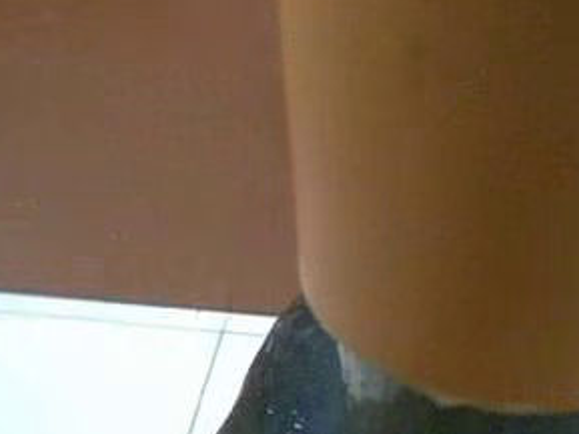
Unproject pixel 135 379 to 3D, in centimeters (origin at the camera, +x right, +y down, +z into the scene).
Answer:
(-19.6, 21.0, 106.0)

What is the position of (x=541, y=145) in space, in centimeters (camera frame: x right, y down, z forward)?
(1.5, -0.4, 4.6)

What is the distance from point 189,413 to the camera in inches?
39.73

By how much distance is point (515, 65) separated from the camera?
4.5 cm

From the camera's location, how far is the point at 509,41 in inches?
1.74

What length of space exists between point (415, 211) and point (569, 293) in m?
0.011

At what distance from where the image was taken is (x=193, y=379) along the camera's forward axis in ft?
3.454

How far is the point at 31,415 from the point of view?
102.4 cm

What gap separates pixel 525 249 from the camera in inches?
1.96

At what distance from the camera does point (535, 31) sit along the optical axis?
43 millimetres

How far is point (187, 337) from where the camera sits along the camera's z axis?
111.2 centimetres

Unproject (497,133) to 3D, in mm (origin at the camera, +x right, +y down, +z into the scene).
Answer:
(12, -5, 47)

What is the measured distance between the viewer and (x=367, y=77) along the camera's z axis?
0.165 ft
